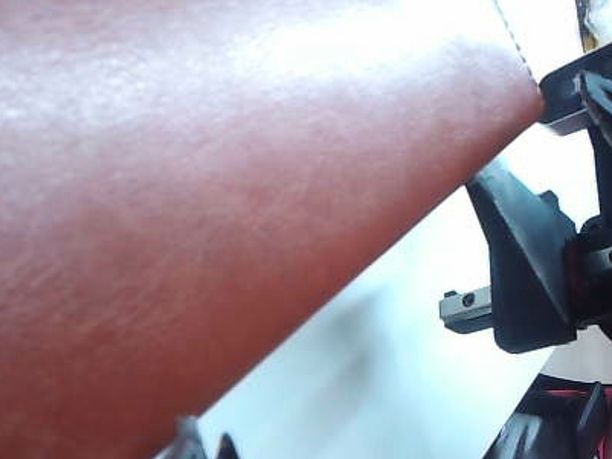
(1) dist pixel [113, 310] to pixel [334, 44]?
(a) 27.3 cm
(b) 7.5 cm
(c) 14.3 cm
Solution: (b) 7.5 cm
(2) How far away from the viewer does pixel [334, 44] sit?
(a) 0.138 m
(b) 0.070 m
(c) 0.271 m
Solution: (a) 0.138 m
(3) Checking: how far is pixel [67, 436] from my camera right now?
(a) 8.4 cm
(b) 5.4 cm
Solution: (a) 8.4 cm
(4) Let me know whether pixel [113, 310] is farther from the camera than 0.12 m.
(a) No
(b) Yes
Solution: (a) No
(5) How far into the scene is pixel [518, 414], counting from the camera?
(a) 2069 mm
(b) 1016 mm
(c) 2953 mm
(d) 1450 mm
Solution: (d) 1450 mm
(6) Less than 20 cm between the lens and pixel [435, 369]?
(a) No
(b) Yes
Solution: (a) No
